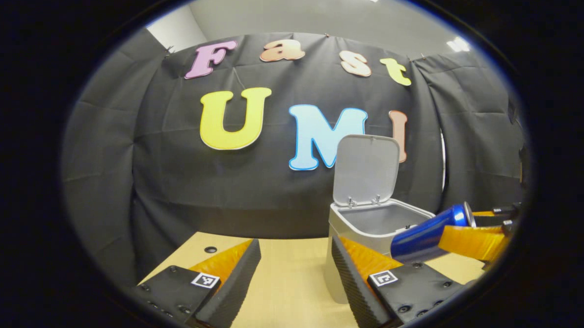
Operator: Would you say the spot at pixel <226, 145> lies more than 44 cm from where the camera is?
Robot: yes
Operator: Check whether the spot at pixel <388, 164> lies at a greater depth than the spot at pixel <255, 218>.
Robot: no
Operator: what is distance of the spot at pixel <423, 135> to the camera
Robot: 75.3 cm
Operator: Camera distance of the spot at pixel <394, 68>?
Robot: 74.7 cm
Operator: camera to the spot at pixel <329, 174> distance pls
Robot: 71.1 cm
